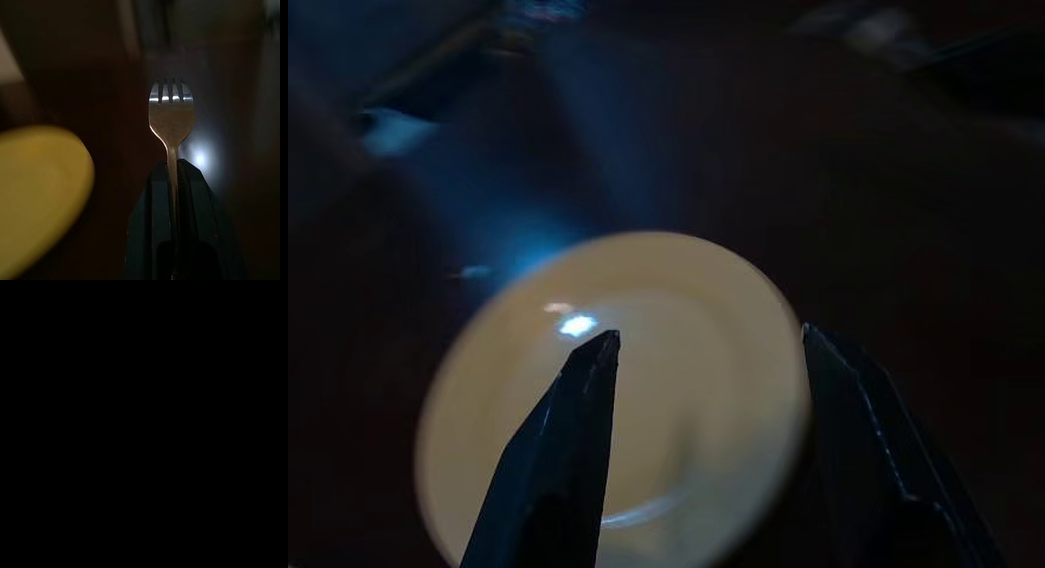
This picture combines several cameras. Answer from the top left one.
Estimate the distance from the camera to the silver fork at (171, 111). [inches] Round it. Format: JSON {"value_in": 5}
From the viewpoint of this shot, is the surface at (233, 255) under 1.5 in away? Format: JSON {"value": false}
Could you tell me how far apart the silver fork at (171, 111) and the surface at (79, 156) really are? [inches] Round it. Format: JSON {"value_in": 6}
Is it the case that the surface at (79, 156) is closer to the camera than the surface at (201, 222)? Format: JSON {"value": false}
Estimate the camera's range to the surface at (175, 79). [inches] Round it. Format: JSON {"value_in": 6}
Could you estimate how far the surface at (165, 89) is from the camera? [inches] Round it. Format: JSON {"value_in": 6}
